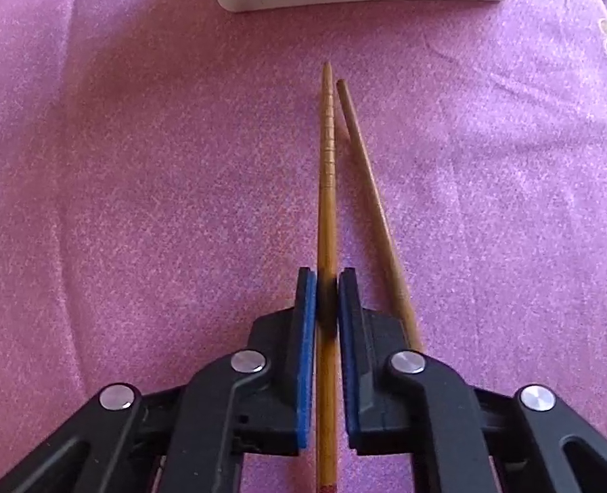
> What's the range from the camera to pixel x=163, y=114? Tell me briefly.
Maybe 14.6 centimeters.
> Compute the depth of pixel x=285, y=105 in camera coordinates. Tell me briefly.
It's roughly 14.5 centimeters from the lens.
> Looking at this photo, is pixel x=251, y=128 or pixel x=396, y=429 farther from where the picture was taken? Tell me briefly.
Pixel x=251, y=128 is the farther one.
> What distance is pixel x=316, y=72 from the camera at? Tell me briefly.
It's 14.5 centimeters away.
> How far would I have to move to get from pixel x=404, y=134 to pixel x=285, y=105 in a straight line? Tell me briefly.
approx 4.5 centimeters
> Does pixel x=404, y=134 sit beyond the 30 centimeters mark from the camera? Answer yes or no.
No.
